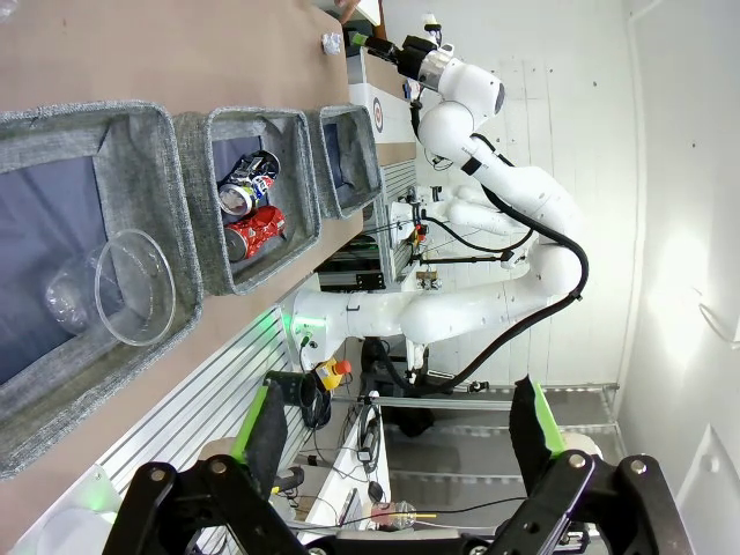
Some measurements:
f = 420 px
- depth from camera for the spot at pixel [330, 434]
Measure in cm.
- 125.3 centimeters
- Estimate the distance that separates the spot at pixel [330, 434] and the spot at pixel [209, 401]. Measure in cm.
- 60.1 centimeters
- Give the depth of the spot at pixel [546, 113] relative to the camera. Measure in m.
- 3.350 meters
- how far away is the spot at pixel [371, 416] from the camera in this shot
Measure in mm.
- 1339 millimeters
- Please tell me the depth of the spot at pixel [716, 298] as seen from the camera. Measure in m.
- 2.026 meters
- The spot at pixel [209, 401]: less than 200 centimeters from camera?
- Yep
